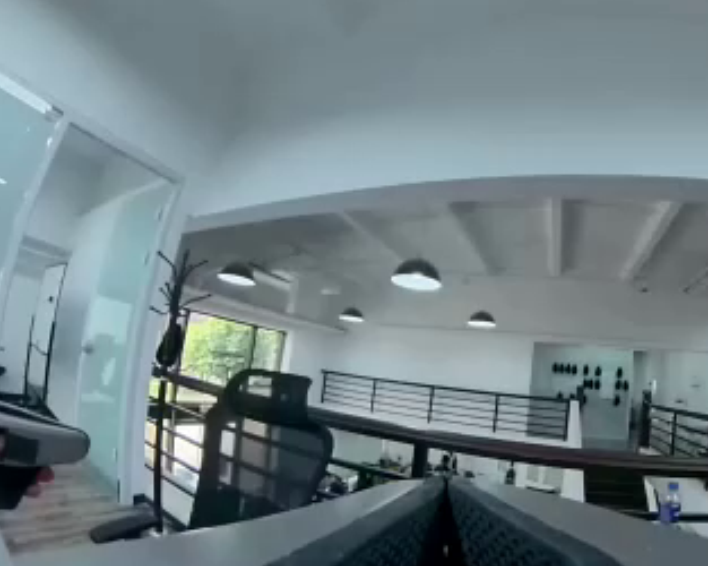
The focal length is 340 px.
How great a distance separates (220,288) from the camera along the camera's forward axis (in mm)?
6152

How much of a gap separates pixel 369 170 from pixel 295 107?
1.056 metres

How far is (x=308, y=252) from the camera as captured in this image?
6.784 meters

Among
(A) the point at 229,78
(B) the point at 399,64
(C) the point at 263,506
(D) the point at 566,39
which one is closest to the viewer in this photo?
(C) the point at 263,506

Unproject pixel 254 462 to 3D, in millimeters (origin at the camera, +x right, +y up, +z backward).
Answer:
(-371, -610, -1117)

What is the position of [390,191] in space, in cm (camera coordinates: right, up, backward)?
(18.0, 48.8, -179.0)

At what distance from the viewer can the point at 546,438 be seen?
5.241 metres

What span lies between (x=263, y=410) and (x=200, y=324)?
636.8 centimetres

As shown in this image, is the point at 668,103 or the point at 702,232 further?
the point at 702,232

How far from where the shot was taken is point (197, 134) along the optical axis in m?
2.649

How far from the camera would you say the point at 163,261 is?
2466mm

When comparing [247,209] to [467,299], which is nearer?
[247,209]

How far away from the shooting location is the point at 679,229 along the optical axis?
3.162 metres

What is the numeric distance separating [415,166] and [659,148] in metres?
1.179

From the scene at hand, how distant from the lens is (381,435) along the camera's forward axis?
1.462 metres

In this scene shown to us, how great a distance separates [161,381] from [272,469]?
4.183ft

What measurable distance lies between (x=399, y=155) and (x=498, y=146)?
0.534 m

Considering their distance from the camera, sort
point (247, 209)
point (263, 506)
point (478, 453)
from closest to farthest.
point (263, 506), point (478, 453), point (247, 209)

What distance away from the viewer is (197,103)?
8.577ft

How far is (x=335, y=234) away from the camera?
614.4 cm

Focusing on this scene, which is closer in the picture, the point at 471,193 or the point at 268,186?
the point at 471,193

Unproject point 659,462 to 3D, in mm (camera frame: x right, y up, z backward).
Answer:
(1077, -663, -802)

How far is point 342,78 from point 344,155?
0.735 m
